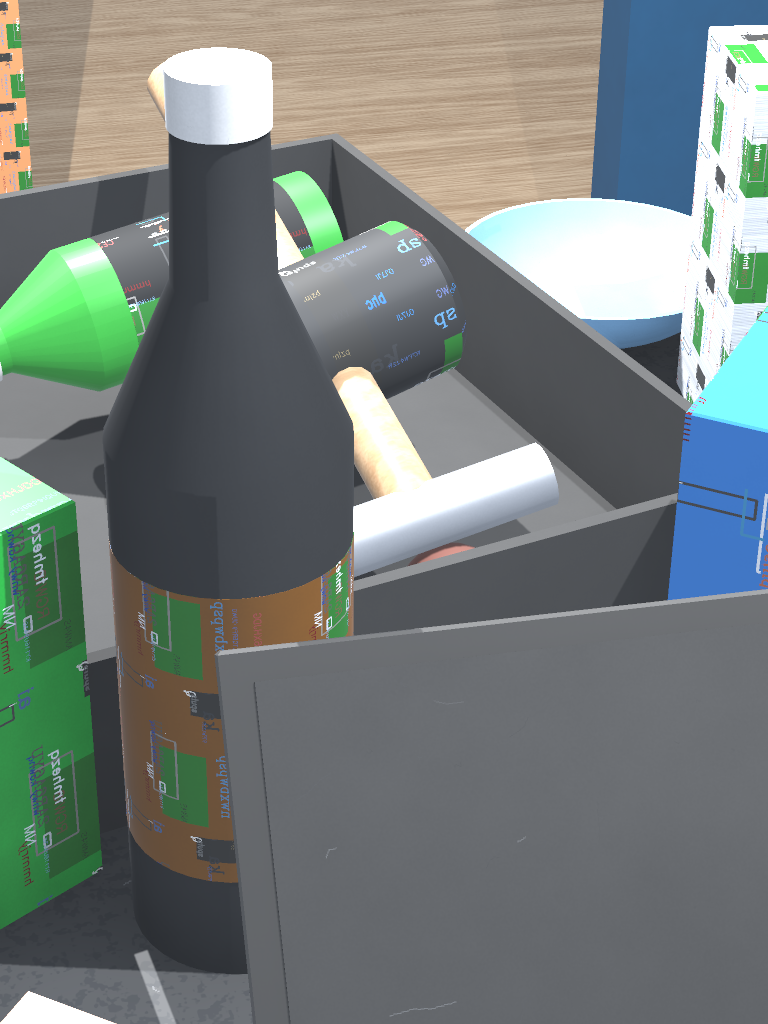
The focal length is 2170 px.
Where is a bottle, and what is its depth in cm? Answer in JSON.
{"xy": [216, 500], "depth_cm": 62.6}
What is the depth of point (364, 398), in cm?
89.2
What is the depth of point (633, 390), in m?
0.936
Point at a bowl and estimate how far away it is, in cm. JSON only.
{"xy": [599, 261], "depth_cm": 118.0}
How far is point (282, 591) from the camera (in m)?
0.647
